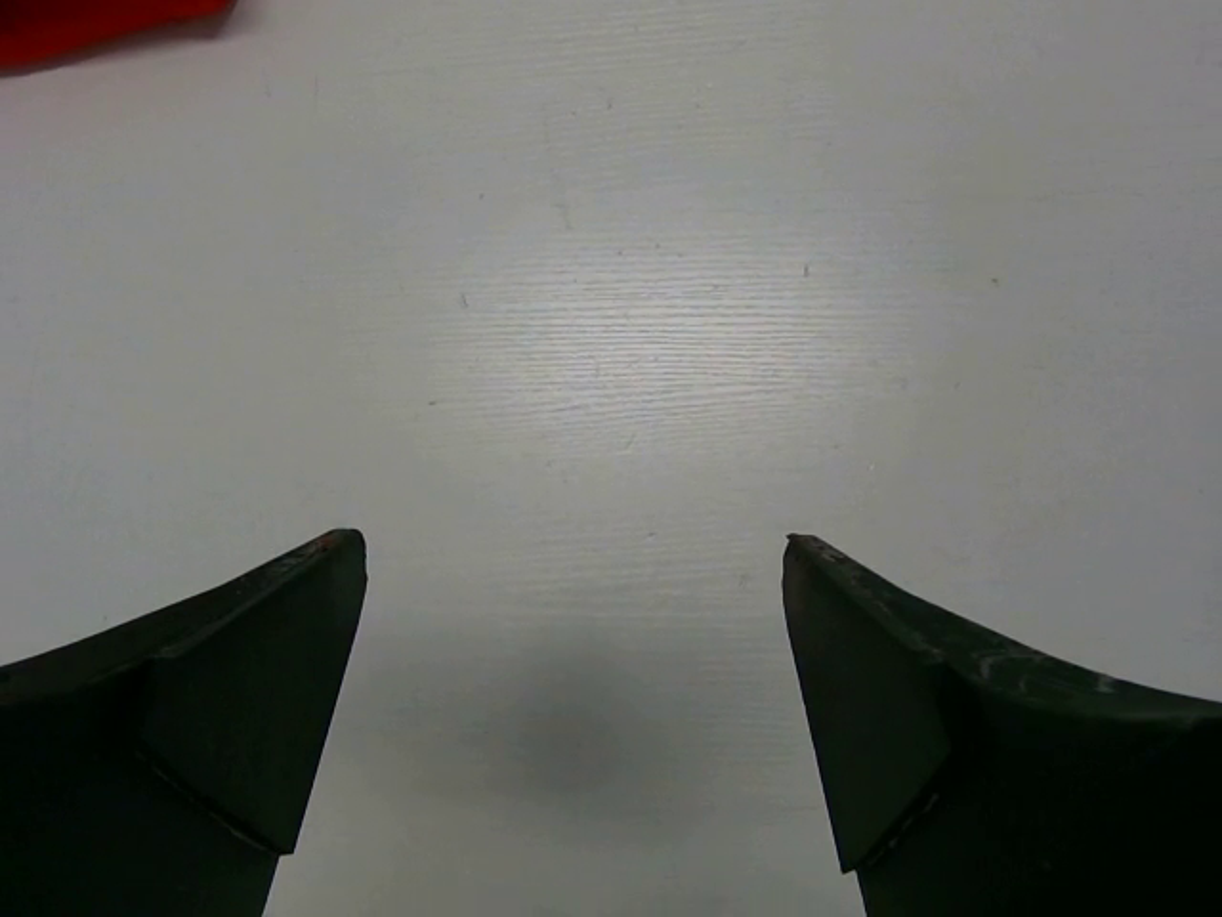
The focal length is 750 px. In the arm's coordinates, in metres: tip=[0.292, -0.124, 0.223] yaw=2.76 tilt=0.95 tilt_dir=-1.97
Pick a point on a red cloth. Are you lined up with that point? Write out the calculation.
Red cloth: at (41, 29)
Going straight down, the gripper lands at: (584, 527)
Offset right in the picture ≈ -0.262 m
Offset up in the picture ≈ 0.240 m
Picture right, in the arm's axes = (cos(yaw), sin(yaw)) = (cos(2.76), sin(2.76)) = (-0.928, 0.372)
Picture up, in the arm's axes = (-sin(yaw), cos(yaw)) = (-0.372, -0.928)
Move = offset right × picture right + offset up × picture up = -0.262 × (-0.928, 0.372) + 0.240 × (-0.372, -0.928) = (0.154, -0.320) m
Target = tip + move = (0.292, -0.124) + (0.154, -0.320) = (0.446, -0.444) m
Distance to move = √(0.154² + (-0.320)²) = 0.355 m
Lined up (within 0.02 m)? 0.355 ≥ 0.02, so no
